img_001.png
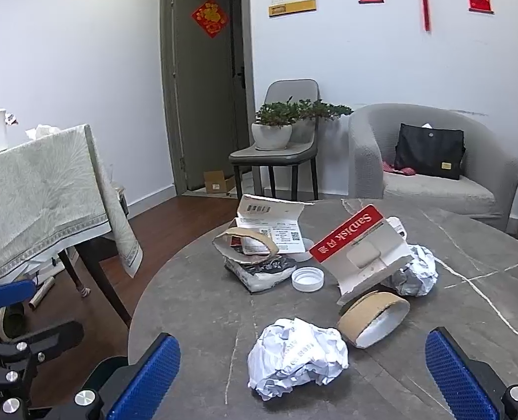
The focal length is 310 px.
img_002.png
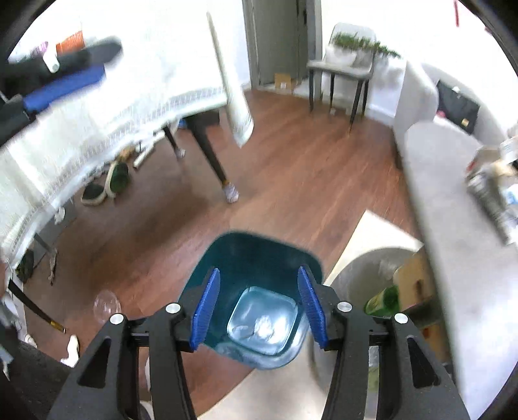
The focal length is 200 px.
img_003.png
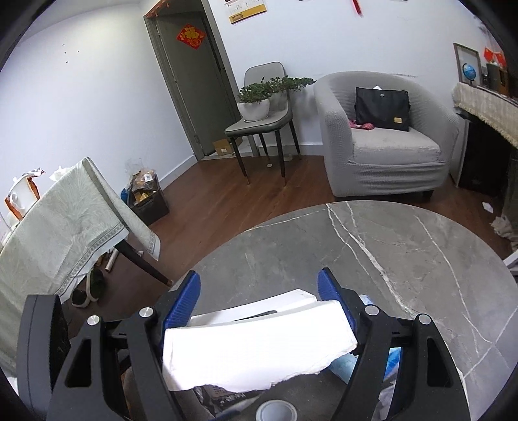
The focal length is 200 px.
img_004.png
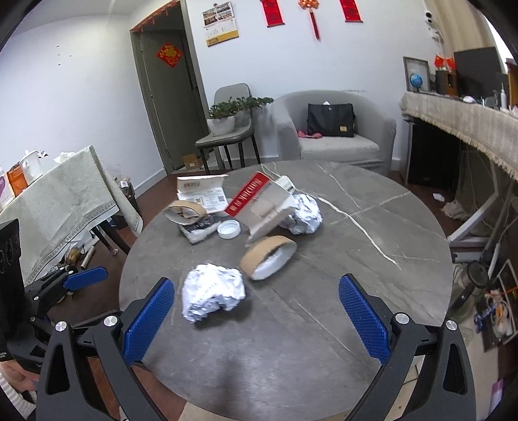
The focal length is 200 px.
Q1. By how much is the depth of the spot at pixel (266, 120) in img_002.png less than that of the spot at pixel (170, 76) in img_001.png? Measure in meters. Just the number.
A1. 1.01

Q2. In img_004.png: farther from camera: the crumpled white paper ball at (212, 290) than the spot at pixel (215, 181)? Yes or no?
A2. no

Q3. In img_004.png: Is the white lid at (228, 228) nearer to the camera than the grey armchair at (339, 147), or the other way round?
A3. white lid

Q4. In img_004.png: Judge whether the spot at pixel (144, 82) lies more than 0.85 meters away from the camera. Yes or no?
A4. yes

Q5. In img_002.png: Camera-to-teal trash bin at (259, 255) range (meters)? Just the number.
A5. 0.43

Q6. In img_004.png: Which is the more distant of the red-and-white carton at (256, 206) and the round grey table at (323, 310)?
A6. red-and-white carton

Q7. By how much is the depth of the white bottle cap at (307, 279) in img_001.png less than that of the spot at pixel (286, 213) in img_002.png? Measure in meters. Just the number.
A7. 0.48

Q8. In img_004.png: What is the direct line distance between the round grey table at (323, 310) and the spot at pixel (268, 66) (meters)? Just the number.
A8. 1.76

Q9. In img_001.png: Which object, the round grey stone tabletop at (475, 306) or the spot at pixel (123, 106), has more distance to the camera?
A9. spot at pixel (123, 106)

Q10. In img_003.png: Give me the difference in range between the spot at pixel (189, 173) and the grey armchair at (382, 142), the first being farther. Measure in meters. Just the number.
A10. 1.35

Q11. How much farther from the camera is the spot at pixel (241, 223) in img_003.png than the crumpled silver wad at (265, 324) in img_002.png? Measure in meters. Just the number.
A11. 0.64

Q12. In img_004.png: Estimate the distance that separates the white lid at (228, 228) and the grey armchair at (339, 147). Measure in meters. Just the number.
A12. 0.94

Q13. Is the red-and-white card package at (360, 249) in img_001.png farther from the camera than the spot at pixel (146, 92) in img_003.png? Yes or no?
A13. no

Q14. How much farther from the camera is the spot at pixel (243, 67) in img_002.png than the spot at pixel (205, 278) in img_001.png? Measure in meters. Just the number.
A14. 1.41

